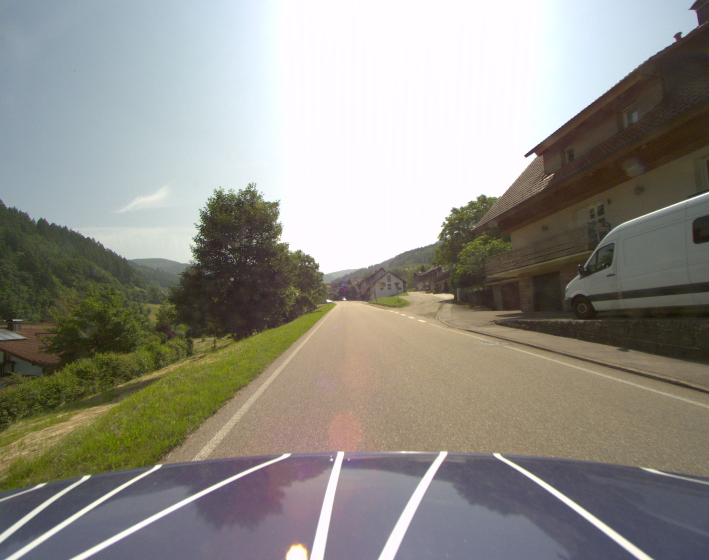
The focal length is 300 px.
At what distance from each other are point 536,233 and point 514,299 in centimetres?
850

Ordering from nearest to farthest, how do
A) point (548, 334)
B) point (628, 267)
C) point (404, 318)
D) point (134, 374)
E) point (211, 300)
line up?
point (628, 267) → point (548, 334) → point (211, 300) → point (404, 318) → point (134, 374)

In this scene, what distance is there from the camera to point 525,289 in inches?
710

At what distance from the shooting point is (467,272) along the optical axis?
1286 inches

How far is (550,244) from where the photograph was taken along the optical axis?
52.5 ft

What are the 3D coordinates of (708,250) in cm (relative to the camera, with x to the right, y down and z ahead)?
(693, -55, 635)

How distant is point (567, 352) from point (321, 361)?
6525mm

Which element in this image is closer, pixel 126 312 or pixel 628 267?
pixel 628 267

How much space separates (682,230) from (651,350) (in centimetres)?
264

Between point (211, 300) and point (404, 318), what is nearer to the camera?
point (211, 300)

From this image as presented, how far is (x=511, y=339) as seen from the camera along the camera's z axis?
10648mm

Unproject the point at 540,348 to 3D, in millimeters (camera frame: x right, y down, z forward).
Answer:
(5377, 2007, 8999)

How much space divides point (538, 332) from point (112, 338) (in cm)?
3379

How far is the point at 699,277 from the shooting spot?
6.46 m

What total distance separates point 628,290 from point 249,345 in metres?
11.1

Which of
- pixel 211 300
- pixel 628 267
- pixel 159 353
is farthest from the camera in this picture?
pixel 159 353

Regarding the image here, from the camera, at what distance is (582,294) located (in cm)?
946

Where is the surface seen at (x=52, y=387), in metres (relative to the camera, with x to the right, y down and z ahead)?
(-17.21, 6.09, 16.14)

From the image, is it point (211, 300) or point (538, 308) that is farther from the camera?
point (211, 300)

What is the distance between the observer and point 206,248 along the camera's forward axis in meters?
19.0

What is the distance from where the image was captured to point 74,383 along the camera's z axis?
18.1 metres

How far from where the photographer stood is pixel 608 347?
8.03 meters

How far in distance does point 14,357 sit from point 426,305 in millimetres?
40403
